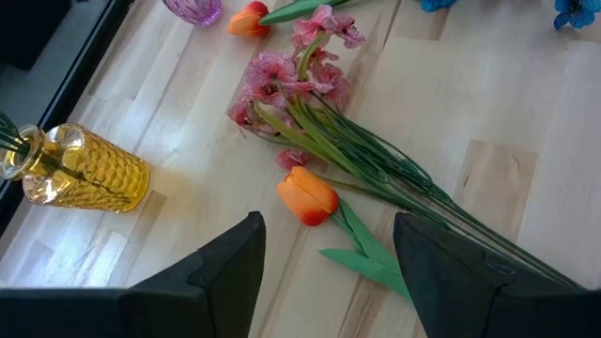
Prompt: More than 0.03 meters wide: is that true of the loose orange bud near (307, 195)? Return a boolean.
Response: True

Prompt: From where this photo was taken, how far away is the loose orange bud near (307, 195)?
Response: 8.6 inches.

